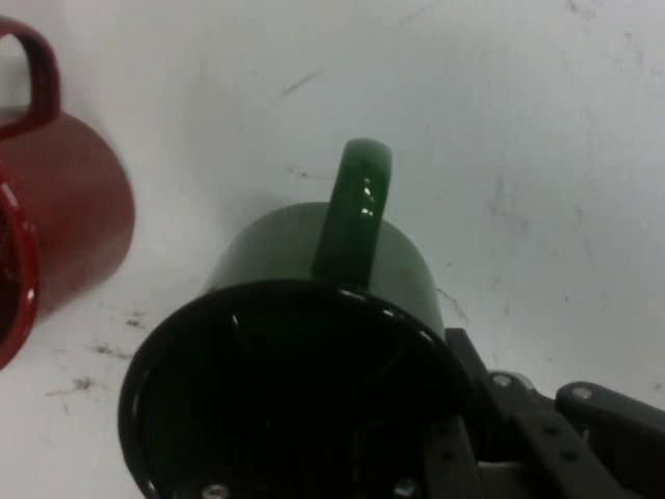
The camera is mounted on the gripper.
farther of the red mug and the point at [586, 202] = the point at [586, 202]
